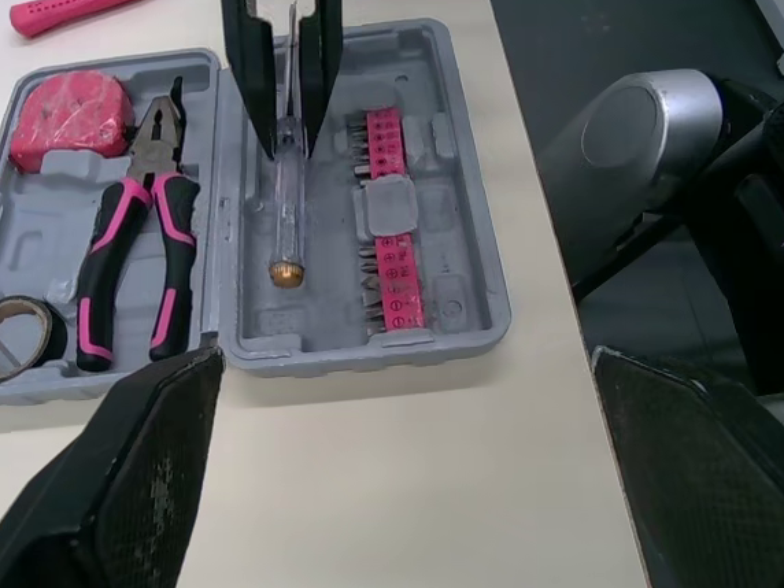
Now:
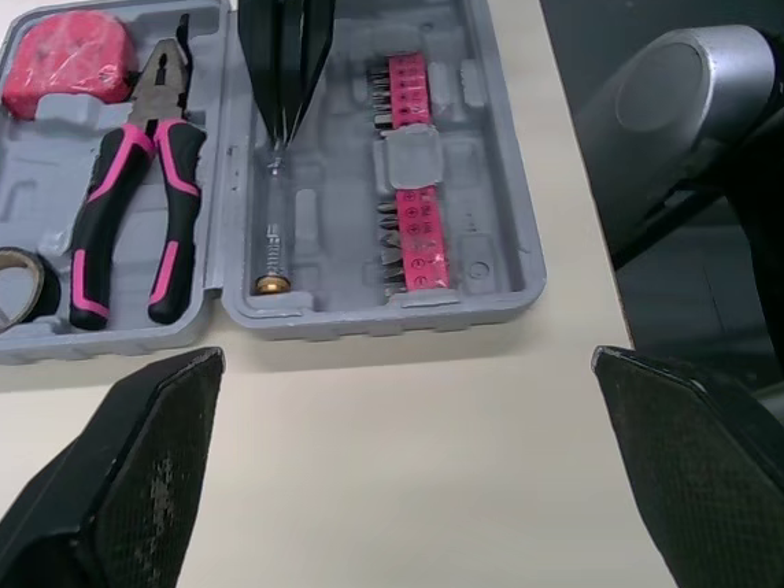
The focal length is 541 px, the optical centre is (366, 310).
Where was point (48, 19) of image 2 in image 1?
[51, 79]
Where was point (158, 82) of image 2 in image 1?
[154, 137]
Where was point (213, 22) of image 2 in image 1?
[204, 79]
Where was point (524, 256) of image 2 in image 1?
[491, 297]
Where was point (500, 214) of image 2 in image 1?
[471, 256]
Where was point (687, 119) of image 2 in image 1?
[646, 156]
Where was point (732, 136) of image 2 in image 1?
[687, 171]
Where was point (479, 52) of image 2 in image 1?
[448, 106]
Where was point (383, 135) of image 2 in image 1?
[362, 184]
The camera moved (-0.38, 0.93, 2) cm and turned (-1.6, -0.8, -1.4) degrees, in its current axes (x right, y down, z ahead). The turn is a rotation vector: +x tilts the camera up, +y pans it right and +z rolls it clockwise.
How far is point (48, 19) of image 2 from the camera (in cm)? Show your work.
Match in image 1: (51, 79)
Lens distortion: small
Corrected for the turn = (51, 79) rotated by (1.6, 0.8, 1.4) degrees = (63, 55)
Shift in y = 55 - 19 = 36 px
Pixels from centre = 55 - 310 = -255 px
Depth = (focal length * move down - pixels from centre * move ahead) / shift = (541 * 0.93 - (-255) * 2) / 36 = (503.13 - (-510)) / 36 = 1013.13 / 36 = 28.1 cm
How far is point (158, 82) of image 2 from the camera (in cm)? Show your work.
Match in image 1: (154, 137)
Lens distortion: small
Corrected for the turn = (154, 137) rotated by (1.6, 0.8, 1.4) degrees = (165, 116)
Shift in y = 116 - 82 = 34 px
Pixels from centre = 116 - 310 = -194 px
Depth = (focal length * move down - pixels from centre * move ahead) / shift = (541 * 0.93 - (-194) * 2) / 34 = (503.13 - (-388)) / 34 = 891.13 / 34 = 26.2 cm
